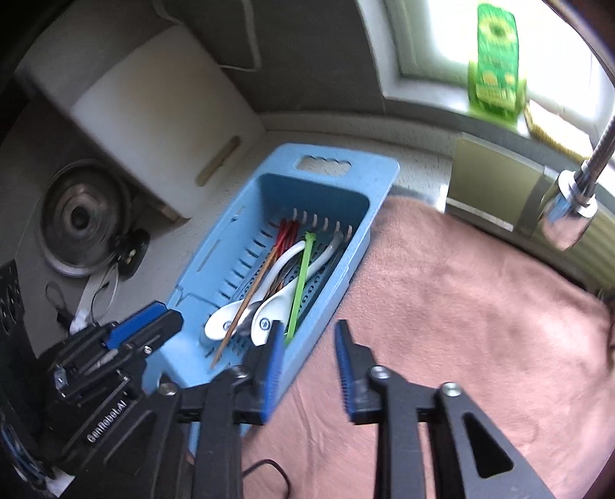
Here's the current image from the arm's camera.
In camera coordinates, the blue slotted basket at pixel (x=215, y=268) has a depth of 29.4 centimeters.
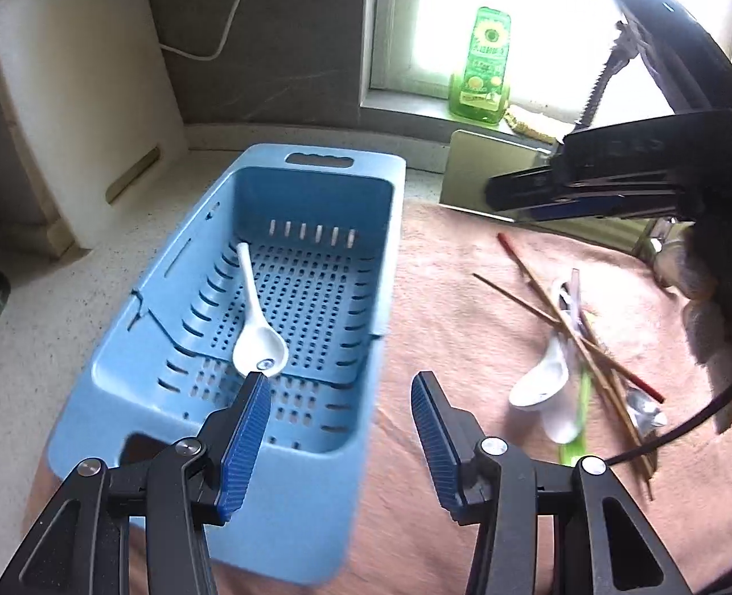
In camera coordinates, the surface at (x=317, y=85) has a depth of 43.3 centimeters.
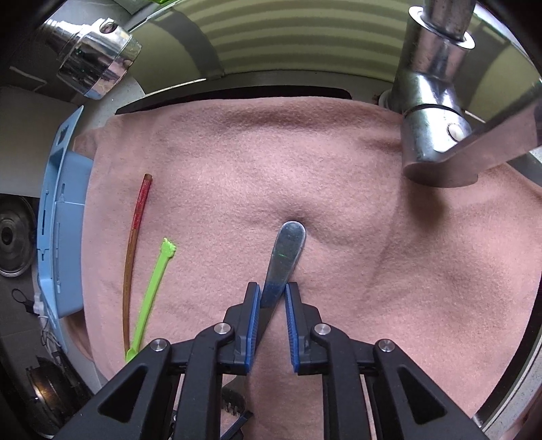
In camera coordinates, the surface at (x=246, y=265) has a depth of 12.7 centimeters.
